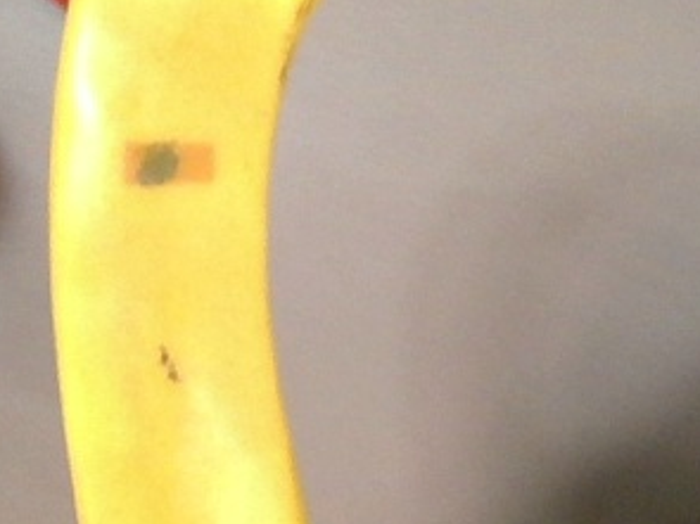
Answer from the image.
The camera's distance to the surface at (380, 266) comes out to 0.359 m.
The camera's distance to the surface at (60, 207) comes out to 0.117 m.
The camera's distance to the surface at (264, 473) comes out to 0.123 m.
The camera's distance to the surface at (492, 333) comes out to 0.352 m.
The camera's distance to the surface at (191, 100) comes out to 0.116 m.
